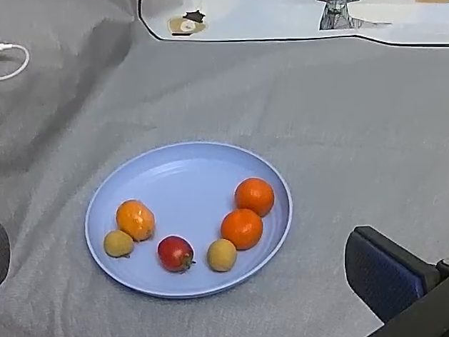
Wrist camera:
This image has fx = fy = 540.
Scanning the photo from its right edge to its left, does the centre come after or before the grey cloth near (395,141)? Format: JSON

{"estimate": "after"}

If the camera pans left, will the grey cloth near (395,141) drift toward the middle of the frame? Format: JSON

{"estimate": "no"}

